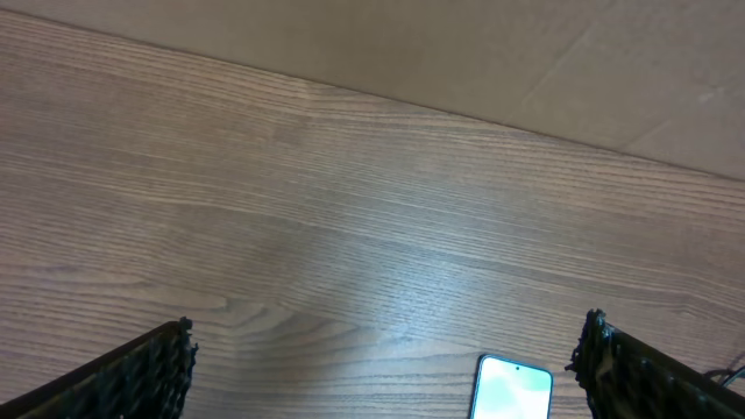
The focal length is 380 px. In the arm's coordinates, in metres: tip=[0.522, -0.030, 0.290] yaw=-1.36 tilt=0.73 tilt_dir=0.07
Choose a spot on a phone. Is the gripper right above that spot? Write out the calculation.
Phone: pixel (513, 384)
Spot straight below the gripper: (335, 319)
Error right in the image ≈ 0.177 m
Error up in the image ≈ -0.061 m
Image right, in the arm's axes = (cos(yaw), sin(yaw)) = (cos(-1.36), sin(-1.36)) = (0.209, -0.978)
Image up, in the arm's axes = (-sin(yaw), cos(yaw)) = (0.978, 0.209)
Move = error right × image right + error up × image up = 0.177 × (0.209, -0.978) + (-0.061) × (0.978, 0.209) = (-0.023, -0.186) m
Target = tip + move = (0.522, -0.030) + (-0.023, -0.186) = (0.499, -0.216) m
Distance to move = √((-0.023)² + (-0.186)²) = 0.187 m
Lined up (within 0.02 m)? 0.187 ≥ 0.02, so no
